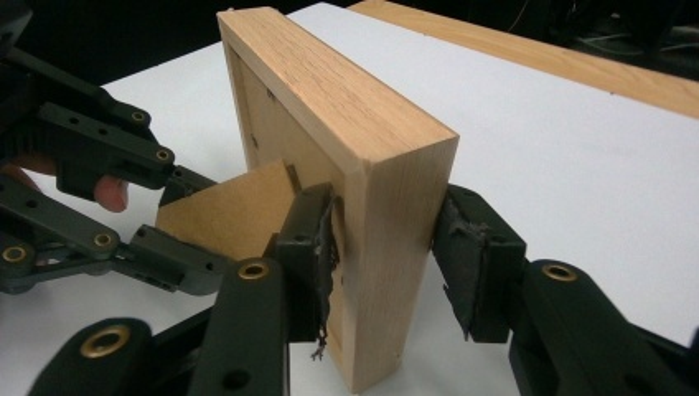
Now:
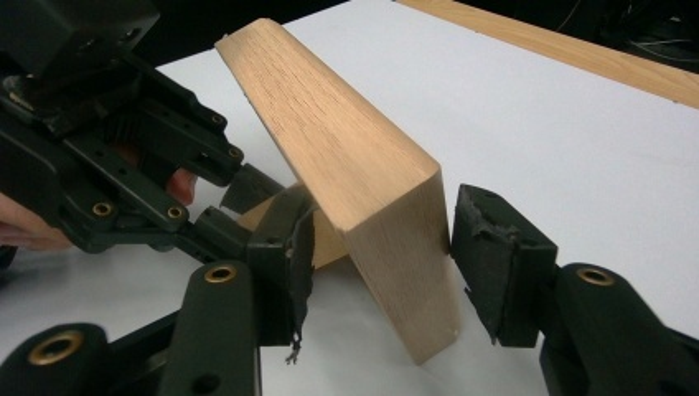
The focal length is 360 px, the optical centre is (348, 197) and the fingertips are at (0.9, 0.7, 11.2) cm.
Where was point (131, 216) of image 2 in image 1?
[52, 251]
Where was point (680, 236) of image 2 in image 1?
[627, 226]
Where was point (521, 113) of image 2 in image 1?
[471, 112]
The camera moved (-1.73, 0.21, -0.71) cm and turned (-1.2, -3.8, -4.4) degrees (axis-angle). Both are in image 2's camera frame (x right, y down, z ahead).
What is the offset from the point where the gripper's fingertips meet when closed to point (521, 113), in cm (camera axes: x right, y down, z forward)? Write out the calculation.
Match in image 1: (471, 112)
Lens distortion: small, but there's too little parallax to triangulate reliably
Estimated depth ≈ 28.9 cm
Right of the camera = (x - centre x) * depth / focal length = (521 - 348) * 28.9 / 360 = 13.9 cm
Down from the camera = (y - centre y) * depth / focal length = (113 - 197) * 28.9 / 360 = -6.7 cm
Offset = (right, down, depth) - fingertips = (13.9, -6.7, 28.9) - (0.9, 0.7, 11.2) = (13.0, -7.4, 17.7) cm
If I closed now, would that point be between the fingertips? no
